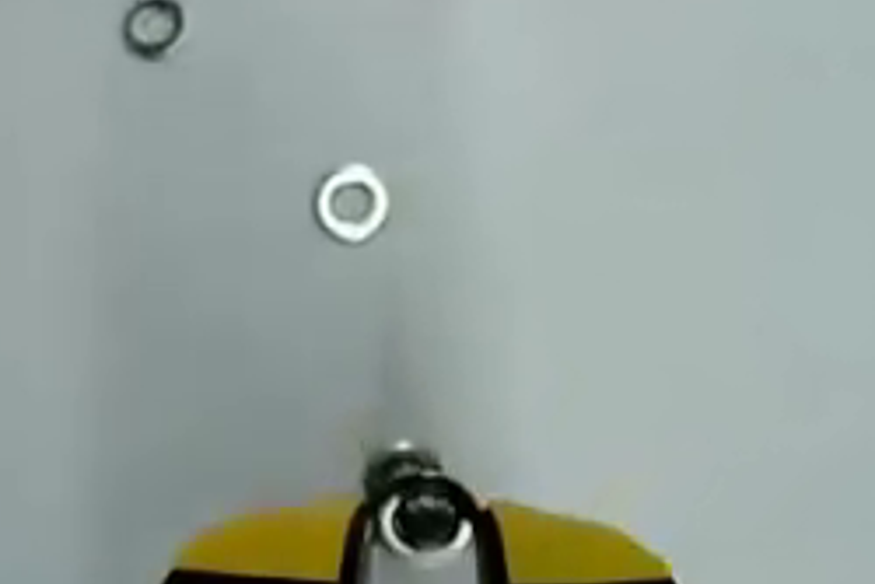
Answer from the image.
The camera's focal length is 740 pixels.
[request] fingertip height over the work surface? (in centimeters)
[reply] 4.7
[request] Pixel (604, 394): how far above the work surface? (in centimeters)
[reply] 0.0
